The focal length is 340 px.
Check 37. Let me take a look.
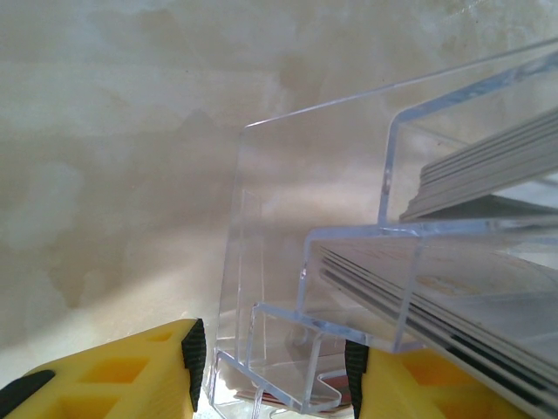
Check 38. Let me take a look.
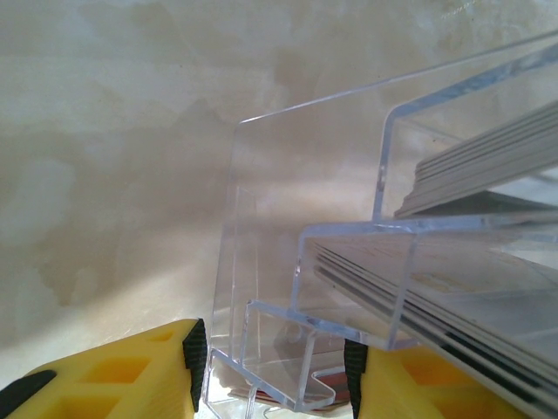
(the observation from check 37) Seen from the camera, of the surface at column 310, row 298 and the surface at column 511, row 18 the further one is the surface at column 511, row 18.
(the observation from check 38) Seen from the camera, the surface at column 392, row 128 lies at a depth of 15.9 centimeters.
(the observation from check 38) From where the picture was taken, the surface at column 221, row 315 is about 12.4 centimeters away.
